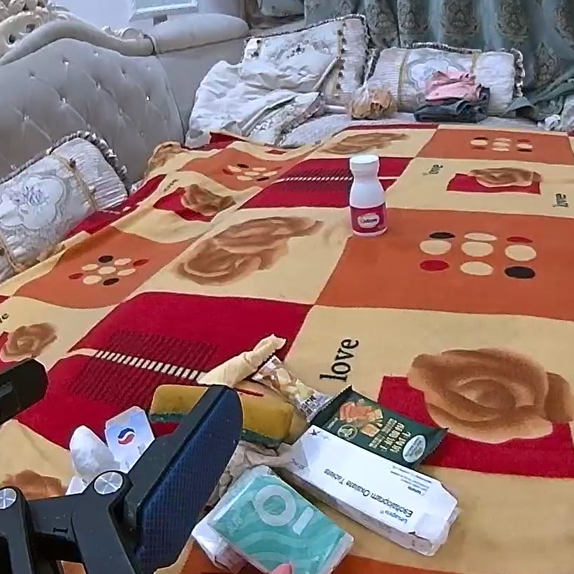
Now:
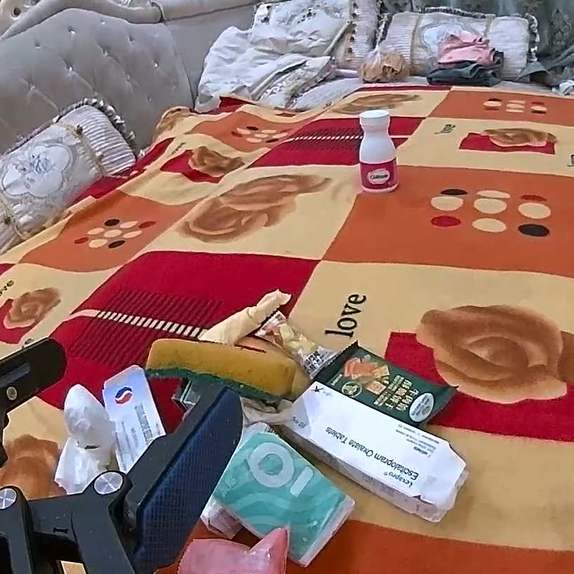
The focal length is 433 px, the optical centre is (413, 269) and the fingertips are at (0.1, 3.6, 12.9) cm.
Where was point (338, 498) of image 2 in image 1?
[338, 535]
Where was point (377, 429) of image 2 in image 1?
[373, 470]
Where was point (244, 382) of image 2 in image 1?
[245, 426]
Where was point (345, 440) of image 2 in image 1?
[342, 480]
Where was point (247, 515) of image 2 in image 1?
[253, 552]
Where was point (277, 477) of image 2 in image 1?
[280, 517]
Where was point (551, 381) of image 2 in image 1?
[538, 420]
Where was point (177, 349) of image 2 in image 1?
[180, 395]
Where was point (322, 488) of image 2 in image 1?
[323, 526]
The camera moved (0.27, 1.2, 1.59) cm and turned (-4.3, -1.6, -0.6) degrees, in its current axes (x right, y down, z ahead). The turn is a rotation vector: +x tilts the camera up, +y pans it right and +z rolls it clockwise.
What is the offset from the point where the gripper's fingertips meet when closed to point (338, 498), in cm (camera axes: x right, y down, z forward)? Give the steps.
Same point in image 1: (338, 535)
Lens distortion: too large to triangulate
Depth ≈ 21.4 cm
Right of the camera ≈ -4.1 cm
Down from the camera ≈ 12.7 cm
From the fingertips = (right, down, depth) - fingertips = (-4.1, 12.7, 21.4) - (0.1, 3.6, 12.9) = (-4.2, 9.1, 8.5) cm
If I closed now, would that point be between the fingertips? no
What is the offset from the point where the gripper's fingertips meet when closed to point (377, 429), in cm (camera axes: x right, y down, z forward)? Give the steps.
Same point in image 1: (373, 470)
Lens distortion: too large to triangulate
Depth ≈ 25.6 cm
Right of the camera ≈ -2.2 cm
Down from the camera ≈ 9.9 cm
From the fingertips = (right, down, depth) - fingertips = (-2.2, 9.9, 25.6) - (0.1, 3.6, 12.9) = (-2.3, 6.3, 12.7) cm
If I closed now, would that point be between the fingertips? no
